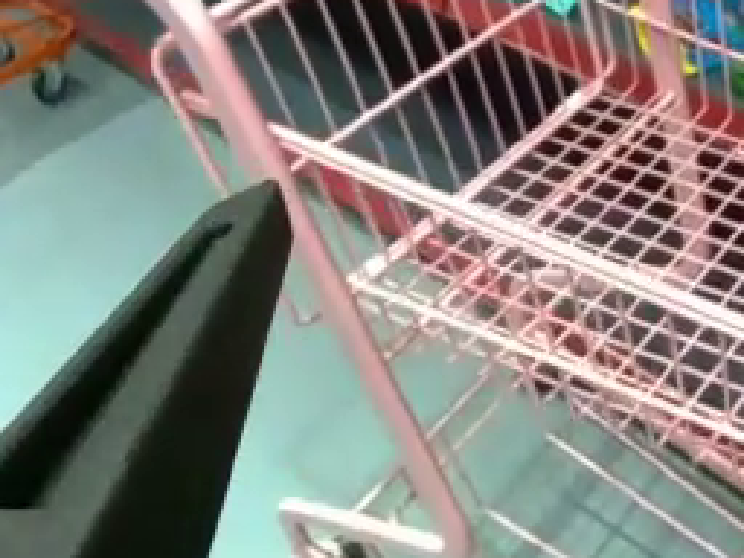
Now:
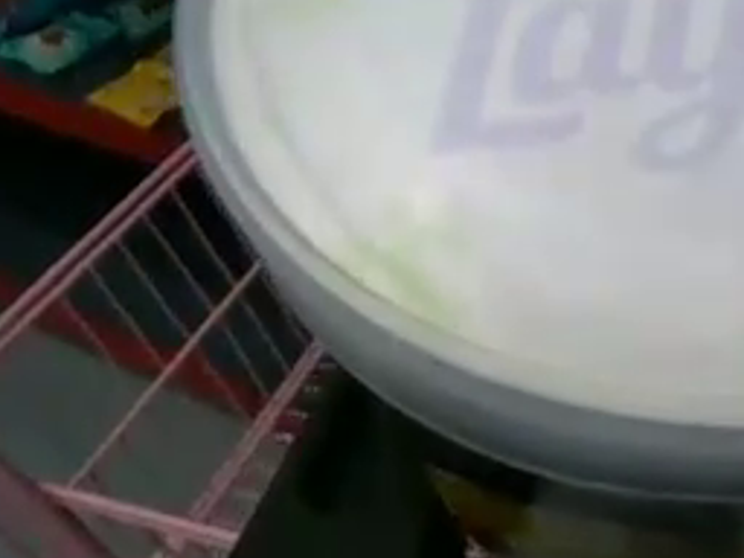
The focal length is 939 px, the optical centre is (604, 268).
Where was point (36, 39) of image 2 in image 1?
out of view
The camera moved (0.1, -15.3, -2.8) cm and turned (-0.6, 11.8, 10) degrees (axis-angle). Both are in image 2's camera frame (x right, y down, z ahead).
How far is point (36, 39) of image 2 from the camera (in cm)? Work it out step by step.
Match in image 1: out of view, so can't triangulate
Estimated depth ≈ 117.5 cm
